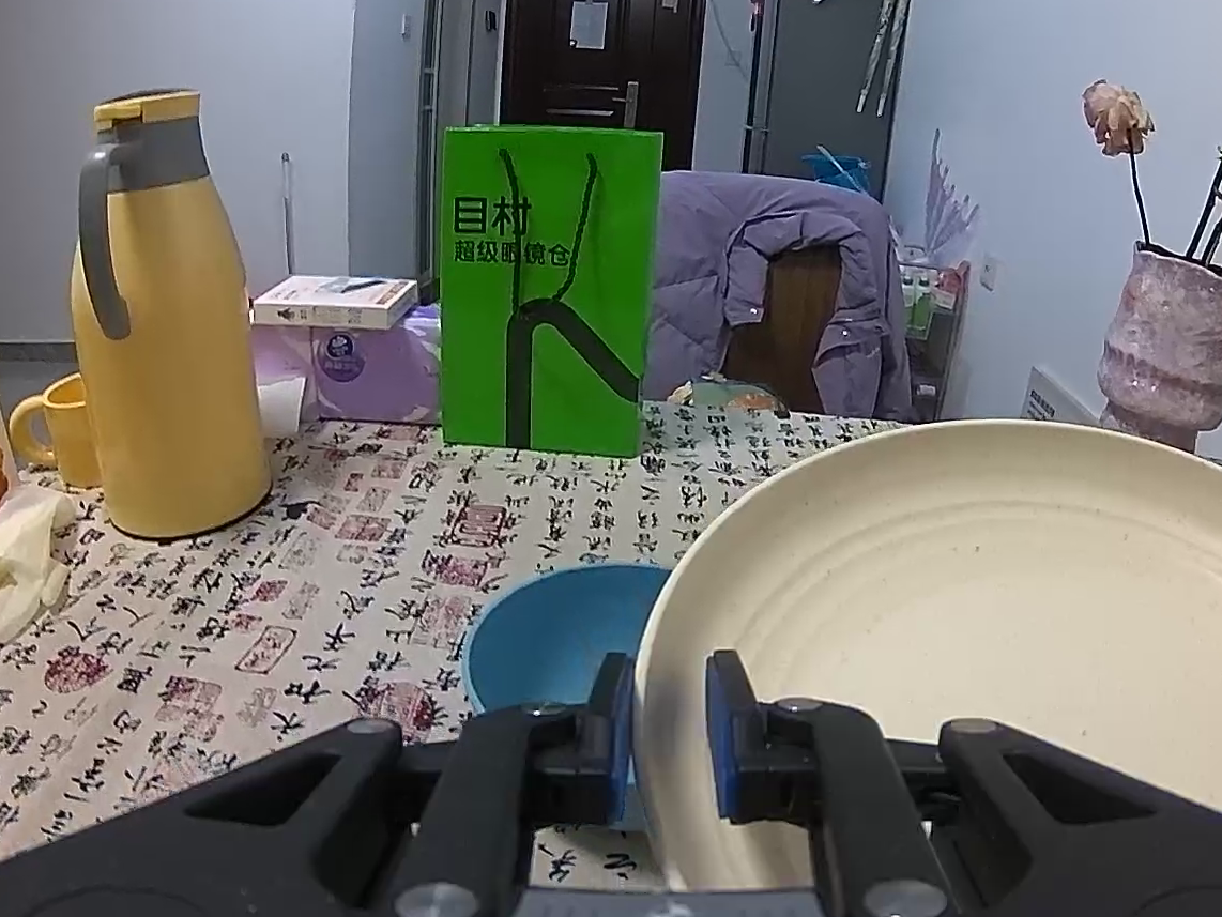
Operator: Estimate how far from the lens the refrigerator near [811, 49] is.
Robot: 2839mm
Operator: Please compare the blue bowl near [537, 643] and the green paper bag near [549, 218] and say which is nearer to the camera.
Robot: the blue bowl
Operator: For this photo, is the yellow thermos jug near [156, 276] or the large cream plate near [1108, 595] closer to the camera?
Robot: the large cream plate
Operator: Taking depth into account, what's the distance between the yellow thermos jug near [156, 276] and the refrigerator near [811, 49]?
Robot: 2998mm
Operator: How far does the large cream plate near [1108, 595] sit from the blue bowl near [537, 643]?
Robot: 276mm
Operator: the green paper bag near [549, 218], width
Robot: 176mm
